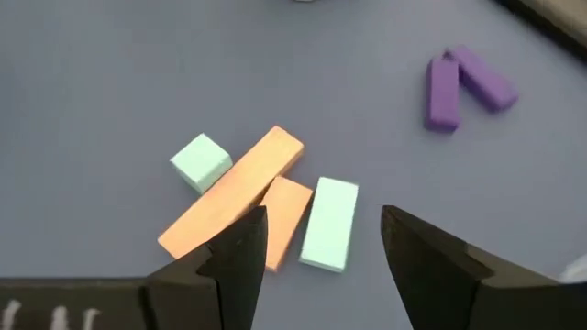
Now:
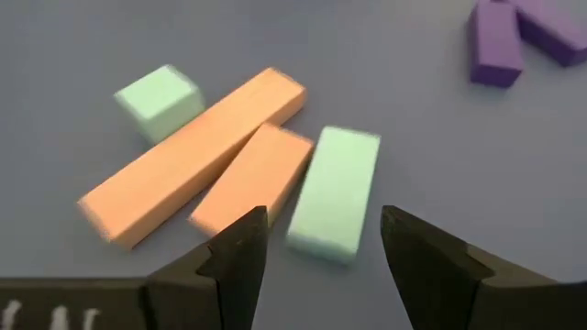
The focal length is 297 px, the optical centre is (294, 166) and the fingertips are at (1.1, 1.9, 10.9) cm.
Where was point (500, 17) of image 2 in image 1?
[447, 74]
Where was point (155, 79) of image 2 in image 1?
[195, 148]
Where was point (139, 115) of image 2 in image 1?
[190, 178]
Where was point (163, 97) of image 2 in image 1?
[205, 162]
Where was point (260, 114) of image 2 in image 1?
[274, 168]
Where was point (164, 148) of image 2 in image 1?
[208, 199]
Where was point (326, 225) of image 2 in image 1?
[323, 249]
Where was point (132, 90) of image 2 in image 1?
[179, 157]
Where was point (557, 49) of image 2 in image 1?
[487, 100]
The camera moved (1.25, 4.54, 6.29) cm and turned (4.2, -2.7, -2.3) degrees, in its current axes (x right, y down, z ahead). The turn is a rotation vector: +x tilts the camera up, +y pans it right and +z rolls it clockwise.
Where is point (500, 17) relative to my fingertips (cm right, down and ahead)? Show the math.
Match in image 1: (447, 74)
Lens distortion: small
Without the rotation = (447, 74) rotated by (-4.2, 2.7, 2.3) degrees = (465, 102)
Shift in y = 102 - 17 = 85 px
Pixels from centre = 102 - 166 = -64 px
Depth = (focal length · move down - pixels from centre · move ahead) / shift = (297 · 4.54 - (-64) · 6.29) / 85 = (1348.38 - (-402.56)) / 85 = 1750.94 / 85 = 20.6 cm
Right of the camera ≈ 14.5 cm
Down from the camera ≈ -10.5 cm
Offset = (right, down, depth) - fingertips = (14.5, -10.5, 20.6) - (1.1, 1.9, 10.9) = (13.4, -12.4, 9.7) cm
Would closing now pinch that exact spot? no
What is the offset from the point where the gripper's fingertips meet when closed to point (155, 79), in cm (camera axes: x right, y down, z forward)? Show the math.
Match in image 1: (195, 148)
Lens distortion: small
Without the rotation = (195, 148) rotated by (-4.2, 2.7, 2.3) degrees = (211, 166)
Shift in y = 166 - 79 = 87 px
Pixels from centre = 166 - 166 = 0 px
Depth = (focal length · move down - pixels from centre · move ahead) / shift = (297 · 4.54 - 0 · 6.29) / 87 = (1348.38 - 0) / 87 = 1348.38 / 87 = 15.5 cm
Right of the camera = (x - centre x) · depth / focal length = (155 - 294) · 15.5 / 297 = -7.3 cm
Down from the camera = (y - centre y) · depth / focal length = (79 - 166) · 15.5 / 297 = -4.5 cm
Offset = (right, down, depth) - fingertips = (-7.3, -4.5, 15.5) - (1.1, 1.9, 10.9) = (-8.4, -6.4, 4.6) cm
Would closing now pinch that exact spot? no
